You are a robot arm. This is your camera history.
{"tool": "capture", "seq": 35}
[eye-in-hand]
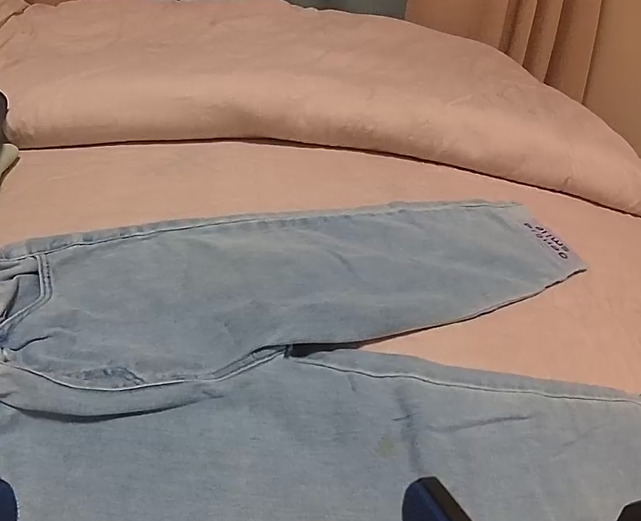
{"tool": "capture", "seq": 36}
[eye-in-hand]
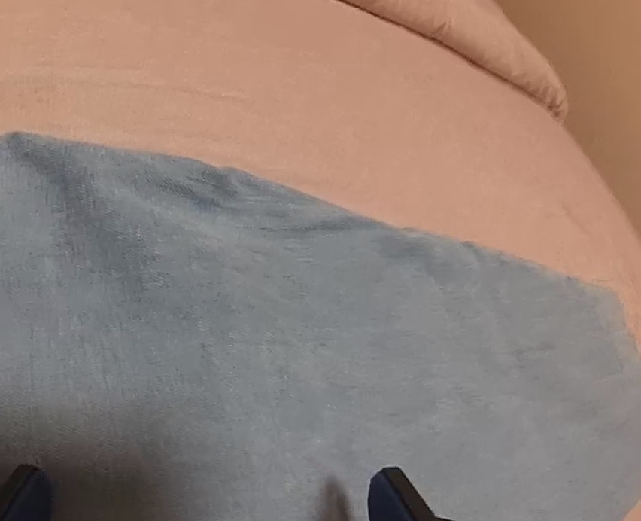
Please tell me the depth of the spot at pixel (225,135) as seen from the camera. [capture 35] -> roughly 59.5 cm
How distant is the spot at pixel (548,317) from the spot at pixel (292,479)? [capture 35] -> roughly 31.8 cm
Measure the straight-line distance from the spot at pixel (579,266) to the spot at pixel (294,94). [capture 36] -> roughly 30.2 cm
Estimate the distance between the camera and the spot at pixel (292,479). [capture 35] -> roughly 24.6 cm
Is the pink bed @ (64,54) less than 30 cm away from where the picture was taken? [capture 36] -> yes
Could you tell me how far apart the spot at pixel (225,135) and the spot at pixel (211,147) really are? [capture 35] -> roughly 2.8 cm
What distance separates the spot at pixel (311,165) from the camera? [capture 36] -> roughly 25.7 cm
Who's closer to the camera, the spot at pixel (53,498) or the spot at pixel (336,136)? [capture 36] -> the spot at pixel (53,498)
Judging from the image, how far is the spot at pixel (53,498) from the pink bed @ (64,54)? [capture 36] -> roughly 24.2 cm
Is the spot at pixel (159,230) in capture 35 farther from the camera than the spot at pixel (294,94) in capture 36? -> yes
